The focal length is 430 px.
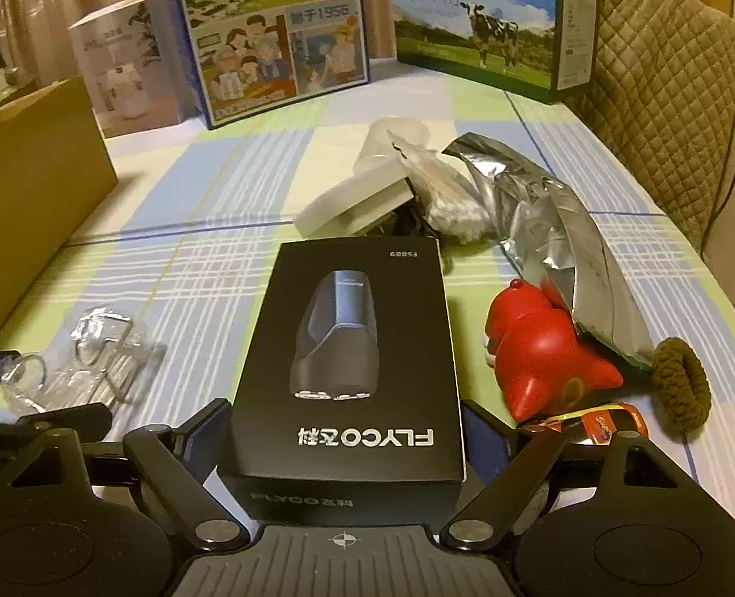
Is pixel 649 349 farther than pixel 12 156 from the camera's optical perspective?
No

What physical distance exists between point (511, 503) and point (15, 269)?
0.369 meters

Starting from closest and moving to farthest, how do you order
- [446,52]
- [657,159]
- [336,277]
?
[336,277] < [446,52] < [657,159]

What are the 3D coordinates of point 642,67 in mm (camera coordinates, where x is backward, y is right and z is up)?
(-525, 455, 376)

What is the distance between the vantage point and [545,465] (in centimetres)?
7.6

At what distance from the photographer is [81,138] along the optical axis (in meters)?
0.324

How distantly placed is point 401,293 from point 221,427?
0.265ft

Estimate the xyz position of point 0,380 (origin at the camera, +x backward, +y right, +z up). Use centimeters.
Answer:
(-16.2, -19.1, -4.3)

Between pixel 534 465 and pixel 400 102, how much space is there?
1.542 ft

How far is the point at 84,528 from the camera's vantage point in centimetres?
4.8

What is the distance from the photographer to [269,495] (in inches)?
4.54

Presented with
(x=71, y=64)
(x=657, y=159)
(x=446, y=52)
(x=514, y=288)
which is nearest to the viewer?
(x=514, y=288)

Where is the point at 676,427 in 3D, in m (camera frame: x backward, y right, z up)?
(-0.163, 0.151, -0.061)

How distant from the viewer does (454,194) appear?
0.873 ft

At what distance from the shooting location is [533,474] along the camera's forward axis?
73 mm

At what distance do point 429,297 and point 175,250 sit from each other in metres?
0.217

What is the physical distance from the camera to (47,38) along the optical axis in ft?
3.821

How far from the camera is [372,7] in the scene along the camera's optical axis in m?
1.179

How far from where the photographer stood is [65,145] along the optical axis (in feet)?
0.995

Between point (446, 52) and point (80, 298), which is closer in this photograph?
point (80, 298)

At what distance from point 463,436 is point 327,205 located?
0.157 m

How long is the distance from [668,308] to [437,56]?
1.567 feet

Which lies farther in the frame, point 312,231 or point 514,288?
point 312,231
